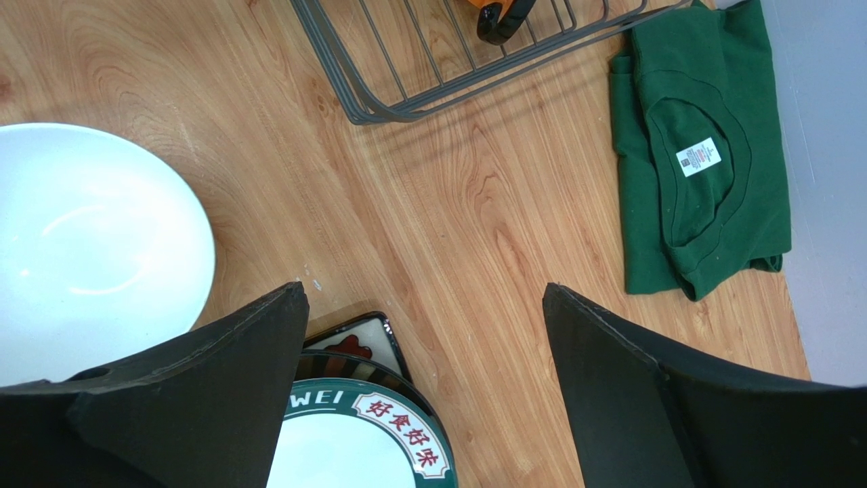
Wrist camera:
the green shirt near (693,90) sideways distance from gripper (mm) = right: 252
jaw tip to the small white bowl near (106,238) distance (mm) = 201
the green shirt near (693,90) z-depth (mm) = 410
